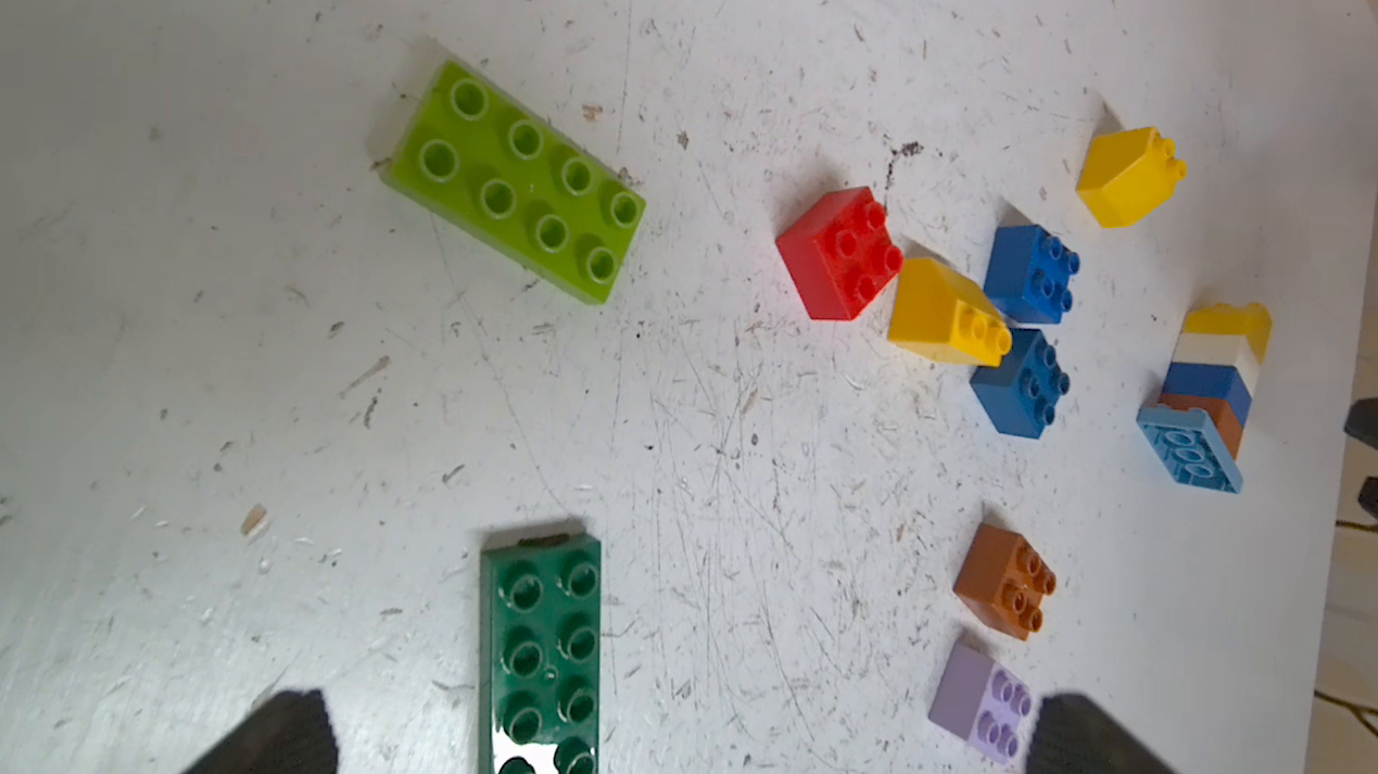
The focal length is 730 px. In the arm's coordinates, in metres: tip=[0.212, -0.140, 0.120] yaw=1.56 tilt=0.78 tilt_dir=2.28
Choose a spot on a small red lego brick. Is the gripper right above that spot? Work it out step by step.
Small red lego brick: at (841, 255)
Going straight down, the gripper lands at: (424, 541)
Offset right in the image ≈ 0.123 m
Offset up in the image ≈ 0.071 m
Image right, in the arm's axes = (cos(yaw), sin(yaw)) = (cos(1.56), sin(1.56)) = (0.011, 1.000)
Image up, in the arm's axes = (-sin(yaw), cos(yaw)) = (-1.000, 0.011)
Move = offset right · image right + offset up · image up = 0.123 · (0.011, 1.000) + 0.071 · (-1.000, 0.011) = (-0.070, 0.124) m
New position = tip + move = (0.212, -0.140) + (-0.070, 0.124) = (0.142, -0.016) m
Distance to move = √((-0.070)² + 0.124²) = 0.142 m
Lined up (within 0.02 m)? 0.142 ≥ 0.02, so no
